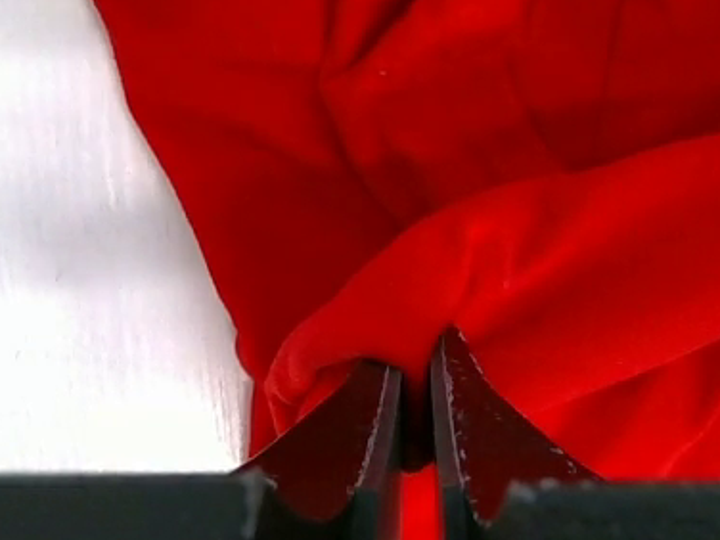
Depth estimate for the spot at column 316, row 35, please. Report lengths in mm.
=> approximately 207mm
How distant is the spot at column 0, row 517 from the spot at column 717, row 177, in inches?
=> approximately 6.9in
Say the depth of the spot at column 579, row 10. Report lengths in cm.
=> approximately 21.8cm
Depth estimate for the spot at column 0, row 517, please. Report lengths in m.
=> approximately 0.036m
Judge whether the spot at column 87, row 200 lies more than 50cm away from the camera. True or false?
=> false
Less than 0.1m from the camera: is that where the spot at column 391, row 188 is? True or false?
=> false
